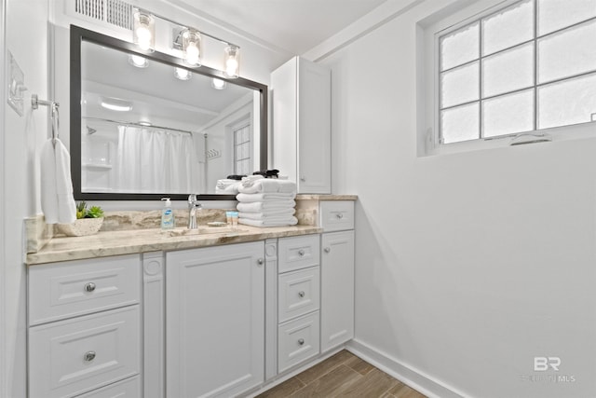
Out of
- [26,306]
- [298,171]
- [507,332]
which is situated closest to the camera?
[26,306]

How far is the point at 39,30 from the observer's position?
44.4 inches

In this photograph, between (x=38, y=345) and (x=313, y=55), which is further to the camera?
(x=313, y=55)

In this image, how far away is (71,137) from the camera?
4.50ft

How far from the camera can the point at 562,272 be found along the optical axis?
42.6 inches

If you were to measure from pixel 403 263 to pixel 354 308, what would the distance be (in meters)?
0.54

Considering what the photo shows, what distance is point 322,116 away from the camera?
2029mm

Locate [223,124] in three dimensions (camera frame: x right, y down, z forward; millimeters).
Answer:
(-536, -532, 1897)

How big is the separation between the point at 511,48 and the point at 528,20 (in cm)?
13

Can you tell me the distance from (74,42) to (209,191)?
105cm

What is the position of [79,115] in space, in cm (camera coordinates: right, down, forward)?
(-115, -44, 139)

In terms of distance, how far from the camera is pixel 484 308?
50.7 inches

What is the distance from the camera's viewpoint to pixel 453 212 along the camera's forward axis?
1393 millimetres

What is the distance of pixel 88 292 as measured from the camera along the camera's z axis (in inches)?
37.3

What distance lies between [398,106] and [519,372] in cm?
147

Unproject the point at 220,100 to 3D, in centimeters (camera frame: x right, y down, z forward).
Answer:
(-55, -70, 189)

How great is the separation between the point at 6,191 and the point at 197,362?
0.96 metres

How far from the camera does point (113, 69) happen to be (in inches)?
59.2

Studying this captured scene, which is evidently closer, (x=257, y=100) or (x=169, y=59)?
(x=169, y=59)

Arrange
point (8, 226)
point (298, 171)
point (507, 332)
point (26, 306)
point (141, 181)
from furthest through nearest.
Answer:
point (298, 171), point (141, 181), point (507, 332), point (26, 306), point (8, 226)

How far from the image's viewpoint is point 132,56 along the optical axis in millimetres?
1567

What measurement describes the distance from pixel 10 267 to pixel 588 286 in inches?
75.7

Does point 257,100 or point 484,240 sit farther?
point 257,100
